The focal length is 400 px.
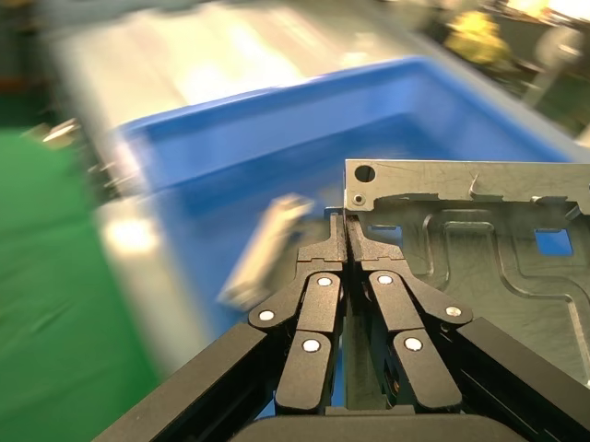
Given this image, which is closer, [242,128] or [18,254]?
[242,128]

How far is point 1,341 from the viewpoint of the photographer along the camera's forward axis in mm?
496

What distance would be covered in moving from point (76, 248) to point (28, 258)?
58mm

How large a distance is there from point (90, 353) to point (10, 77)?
1954 mm

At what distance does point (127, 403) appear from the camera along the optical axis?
474 millimetres

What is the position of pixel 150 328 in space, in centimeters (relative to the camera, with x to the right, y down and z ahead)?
(-18.9, 14.2, 54.2)

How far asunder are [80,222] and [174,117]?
0.392 m

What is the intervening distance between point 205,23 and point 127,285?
0.392 meters

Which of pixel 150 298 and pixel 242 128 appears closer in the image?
pixel 242 128

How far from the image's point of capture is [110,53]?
1.629ft

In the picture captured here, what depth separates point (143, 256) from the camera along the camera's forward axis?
625mm

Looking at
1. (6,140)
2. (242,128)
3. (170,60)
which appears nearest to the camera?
(242,128)

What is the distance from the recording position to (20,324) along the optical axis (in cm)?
51.4

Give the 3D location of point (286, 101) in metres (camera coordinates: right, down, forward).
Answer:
(-0.007, -0.111, 0.376)

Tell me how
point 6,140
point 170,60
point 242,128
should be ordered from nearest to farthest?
point 242,128, point 170,60, point 6,140

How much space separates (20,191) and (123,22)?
0.312 meters

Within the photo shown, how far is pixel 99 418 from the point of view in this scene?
1.507 ft

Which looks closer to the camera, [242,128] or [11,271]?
[242,128]

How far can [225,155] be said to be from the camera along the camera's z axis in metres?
0.380

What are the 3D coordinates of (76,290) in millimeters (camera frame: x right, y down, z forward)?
(-292, 94, 558)

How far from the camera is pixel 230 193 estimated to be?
14.87 inches

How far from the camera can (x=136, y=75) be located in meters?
0.477

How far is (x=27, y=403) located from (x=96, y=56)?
0.399 meters
